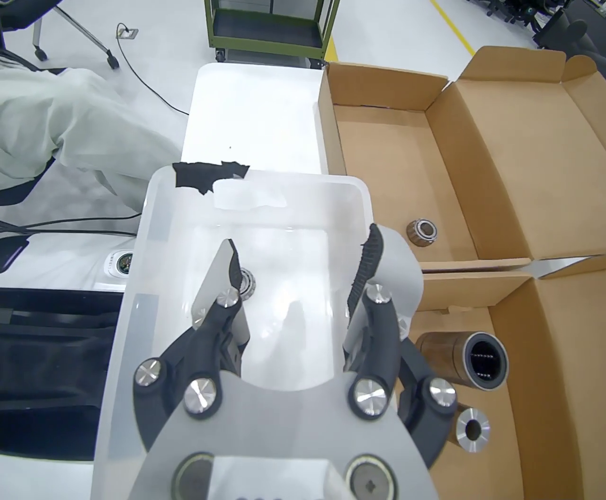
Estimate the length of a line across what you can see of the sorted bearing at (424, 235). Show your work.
True size ≈ 3.7 cm
Opposite edges: (411, 222), (432, 243)
Size in pixels = sqrt((432 - 411)^2 + (243 - 222)^2) = 30 px
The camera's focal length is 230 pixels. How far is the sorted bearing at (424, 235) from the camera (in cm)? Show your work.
Distance from the camera = focal length * true size / size in pixels = 230 * 3.7 / 30 = 28.4 cm
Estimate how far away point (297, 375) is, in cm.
23.6
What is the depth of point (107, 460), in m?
0.12
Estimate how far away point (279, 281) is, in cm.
26.9
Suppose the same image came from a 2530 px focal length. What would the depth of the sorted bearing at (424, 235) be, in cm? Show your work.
Distance from the camera = focal length * true size / size in pixels = 2530 * 3.7 / 30 = 312.0 cm
